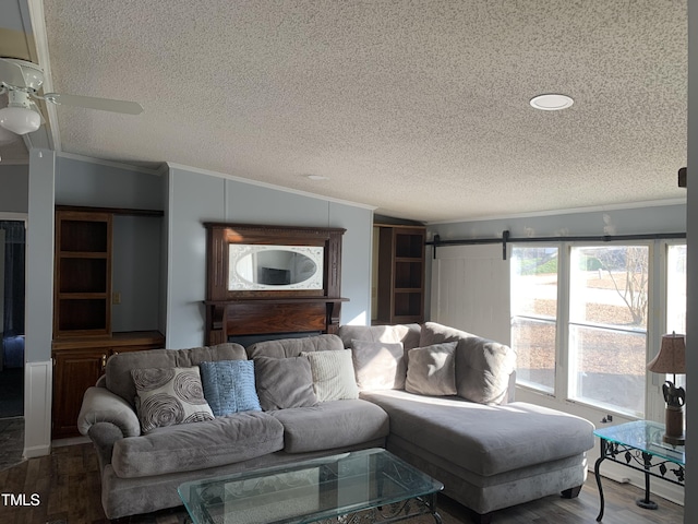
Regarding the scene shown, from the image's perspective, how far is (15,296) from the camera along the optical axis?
6.48m

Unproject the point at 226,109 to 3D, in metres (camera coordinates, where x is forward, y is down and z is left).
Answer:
(3.12, -0.89, 0.72)

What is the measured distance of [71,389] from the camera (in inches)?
179

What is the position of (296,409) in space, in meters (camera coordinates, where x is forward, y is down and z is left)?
(3.98, 1.10, 0.39)

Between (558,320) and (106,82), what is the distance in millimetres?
3956

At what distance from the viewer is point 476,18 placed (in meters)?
1.79

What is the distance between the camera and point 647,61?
6.34ft

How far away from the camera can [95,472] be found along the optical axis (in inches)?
157

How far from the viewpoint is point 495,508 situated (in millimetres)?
3271

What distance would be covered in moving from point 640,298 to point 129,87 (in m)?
3.81

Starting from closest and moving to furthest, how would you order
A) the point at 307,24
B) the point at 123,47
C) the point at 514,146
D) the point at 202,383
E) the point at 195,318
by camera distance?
1. the point at 307,24
2. the point at 123,47
3. the point at 514,146
4. the point at 202,383
5. the point at 195,318

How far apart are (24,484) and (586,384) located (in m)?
4.38

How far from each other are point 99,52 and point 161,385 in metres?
2.17

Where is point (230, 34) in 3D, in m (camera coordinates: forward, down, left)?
(2.14, -0.91, 0.47)

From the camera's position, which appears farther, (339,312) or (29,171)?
(339,312)

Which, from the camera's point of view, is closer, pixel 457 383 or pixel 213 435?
pixel 213 435

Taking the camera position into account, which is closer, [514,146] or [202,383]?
[514,146]

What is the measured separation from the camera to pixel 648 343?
3975 mm

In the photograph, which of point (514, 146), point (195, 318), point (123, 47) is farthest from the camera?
point (195, 318)

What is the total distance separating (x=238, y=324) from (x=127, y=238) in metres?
1.40

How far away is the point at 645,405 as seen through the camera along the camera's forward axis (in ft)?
13.1

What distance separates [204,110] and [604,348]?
140 inches

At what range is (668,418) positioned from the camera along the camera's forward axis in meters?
3.27
